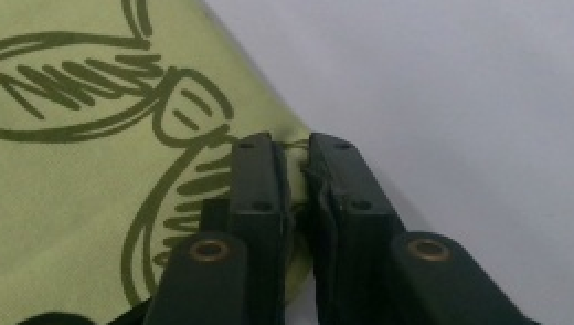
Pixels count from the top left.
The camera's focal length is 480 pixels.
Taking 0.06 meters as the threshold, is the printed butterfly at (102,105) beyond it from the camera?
yes
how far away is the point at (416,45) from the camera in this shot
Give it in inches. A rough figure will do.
6
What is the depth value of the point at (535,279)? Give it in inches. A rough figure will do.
5
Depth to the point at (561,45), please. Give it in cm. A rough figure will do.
15
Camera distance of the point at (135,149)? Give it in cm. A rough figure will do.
13
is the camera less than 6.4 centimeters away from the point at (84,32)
no
